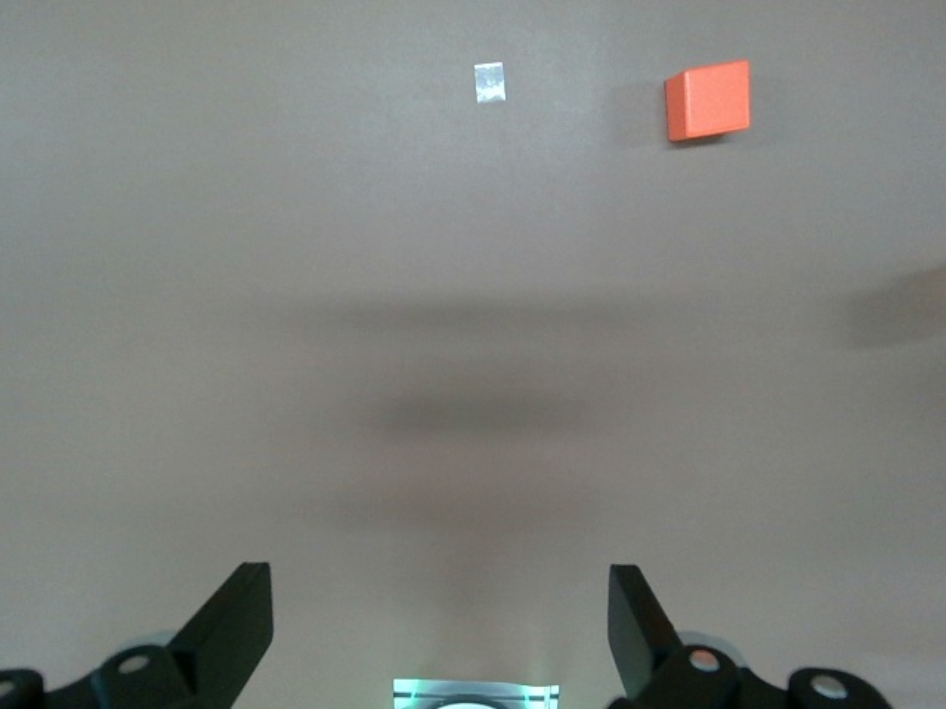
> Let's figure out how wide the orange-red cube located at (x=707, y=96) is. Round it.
It measures about 0.06 meters.
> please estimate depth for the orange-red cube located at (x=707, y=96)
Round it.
0.44 meters, roughly.
